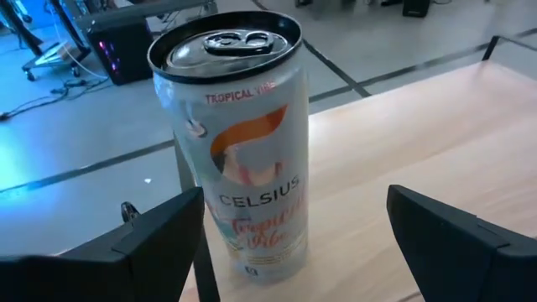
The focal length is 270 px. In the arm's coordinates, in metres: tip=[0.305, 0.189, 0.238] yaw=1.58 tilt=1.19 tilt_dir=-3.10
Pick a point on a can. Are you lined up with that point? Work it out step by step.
Can: at (230, 78)
Spot straight below the gripper: (298, 298)
Offset right in the picture ≈ -0.020 m
Offset up in the picture ≈ 0.018 m
Picture right, in the arm's axes = (cos(yaw), sin(yaw)) = (cos(1.58), sin(1.58)) = (-0.009, 1.000)
Picture up, in the arm's axes = (-sin(yaw), cos(yaw)) = (-1.000, -0.009)
Move = offset right · picture right + offset up · picture up = -0.020 · (-0.009, 1.000) + 0.018 · (-1.000, -0.009) = (-0.018, -0.020) m
Goal = tip + move = (0.305, 0.189) + (-0.018, -0.020) = (0.287, 0.169) m
Distance to move = √((-0.018)² + (-0.020)²) = 0.027 m
Lined up (within 0.02 m)? 0.027 ≥ 0.02, so no
